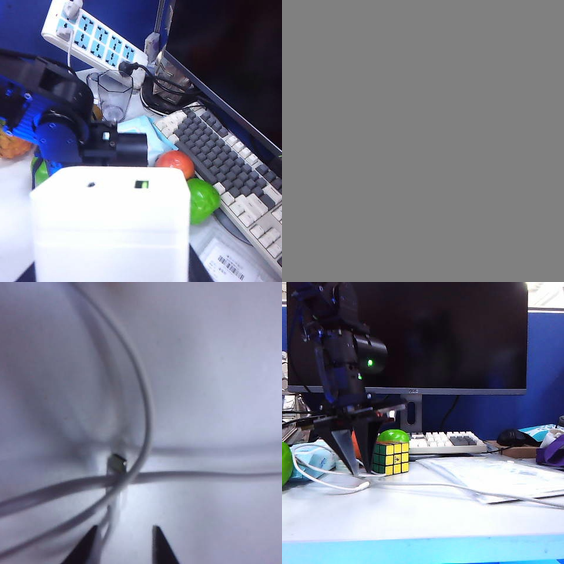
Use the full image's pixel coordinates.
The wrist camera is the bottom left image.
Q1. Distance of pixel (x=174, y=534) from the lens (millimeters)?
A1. 139 mm.

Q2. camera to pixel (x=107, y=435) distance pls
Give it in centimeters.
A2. 11.1 cm.

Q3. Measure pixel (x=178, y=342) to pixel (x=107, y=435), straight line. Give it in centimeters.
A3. 4.7 cm.

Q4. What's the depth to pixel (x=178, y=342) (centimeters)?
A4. 10.1 cm.

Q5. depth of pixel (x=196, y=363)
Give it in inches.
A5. 4.1 in.

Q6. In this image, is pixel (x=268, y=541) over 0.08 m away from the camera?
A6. Yes.

